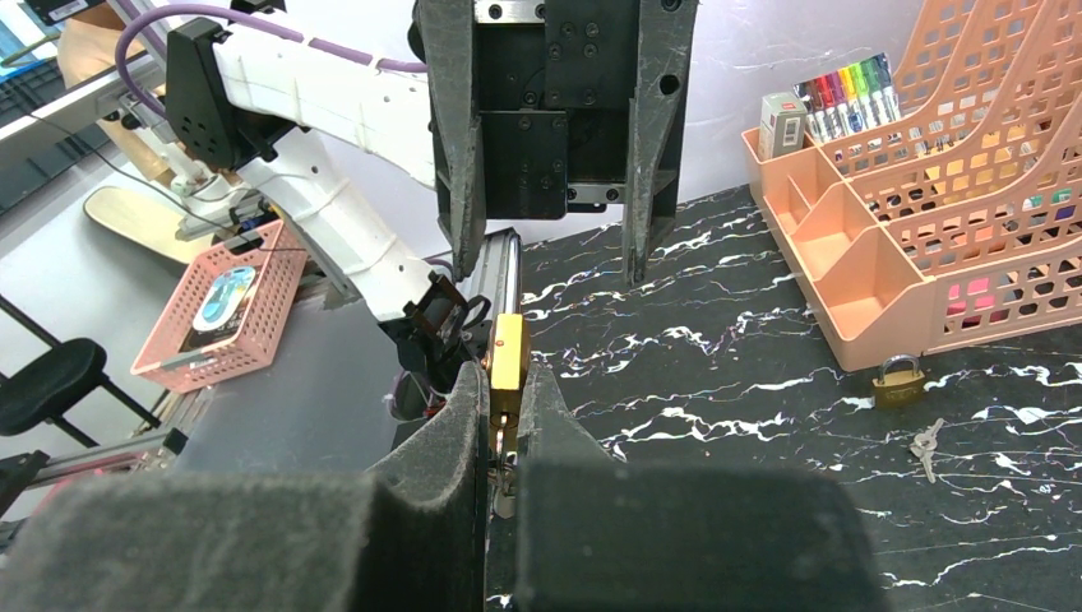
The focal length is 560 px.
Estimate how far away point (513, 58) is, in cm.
22.0
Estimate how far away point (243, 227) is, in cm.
132.4
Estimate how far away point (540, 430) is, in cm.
9.6
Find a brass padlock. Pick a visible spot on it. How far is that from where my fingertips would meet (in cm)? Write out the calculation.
Where the fingertips would meet: pixel (512, 377), depth ≈ 14.9 cm
Brass padlock: pixel (900, 385), depth ≈ 43.7 cm
Forward = object depth - fingertip depth = 43.7 - 14.9 = 28.8 cm
Right of the fingertips ≈ 29.3 cm
Down from the fingertips ≈ 4.1 cm
Total distance = √(forward² + right² + down²) = √(28.8² + 29.3² + 4.1²) = 41.3 cm
